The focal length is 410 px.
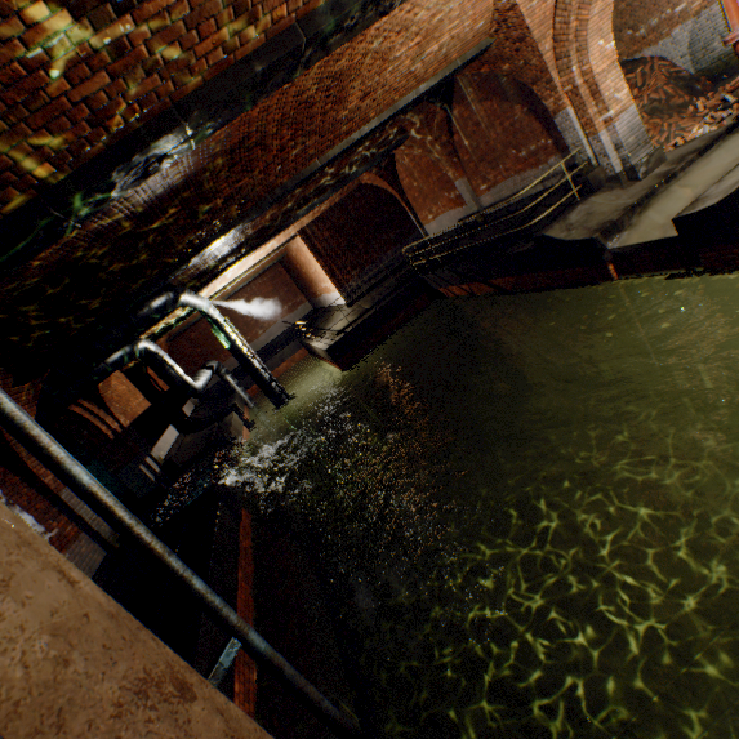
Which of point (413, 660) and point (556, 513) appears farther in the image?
point (556, 513)

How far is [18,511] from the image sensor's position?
698cm

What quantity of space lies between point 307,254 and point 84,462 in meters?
12.1

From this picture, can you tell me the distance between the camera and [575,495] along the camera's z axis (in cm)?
1031

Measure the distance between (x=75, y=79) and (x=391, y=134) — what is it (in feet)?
39.7

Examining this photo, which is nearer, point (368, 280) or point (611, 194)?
point (611, 194)

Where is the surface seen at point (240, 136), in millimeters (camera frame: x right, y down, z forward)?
(-1798, -3219, 5763)

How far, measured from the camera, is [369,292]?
19.2 m

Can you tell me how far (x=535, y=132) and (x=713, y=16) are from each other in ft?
17.2

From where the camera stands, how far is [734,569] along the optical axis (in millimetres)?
7089

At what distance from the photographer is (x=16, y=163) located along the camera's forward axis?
281 centimetres

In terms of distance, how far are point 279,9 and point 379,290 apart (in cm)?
1565

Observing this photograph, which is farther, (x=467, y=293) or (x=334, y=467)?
(x=334, y=467)

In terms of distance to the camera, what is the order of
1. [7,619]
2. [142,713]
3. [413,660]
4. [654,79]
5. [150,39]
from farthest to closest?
[654,79] > [413,660] > [150,39] > [142,713] > [7,619]

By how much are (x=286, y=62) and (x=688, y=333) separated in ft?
30.1

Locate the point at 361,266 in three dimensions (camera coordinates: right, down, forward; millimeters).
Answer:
(-398, -4676, 19051)

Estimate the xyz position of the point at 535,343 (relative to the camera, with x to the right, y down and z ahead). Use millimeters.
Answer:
(5316, -799, 13562)

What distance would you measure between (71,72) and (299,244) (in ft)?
55.5

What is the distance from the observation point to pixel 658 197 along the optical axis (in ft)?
29.2

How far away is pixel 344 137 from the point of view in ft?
27.9

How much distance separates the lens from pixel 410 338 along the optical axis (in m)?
17.7

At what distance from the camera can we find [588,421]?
1157 cm

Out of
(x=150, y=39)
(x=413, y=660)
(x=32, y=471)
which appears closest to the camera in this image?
(x=150, y=39)
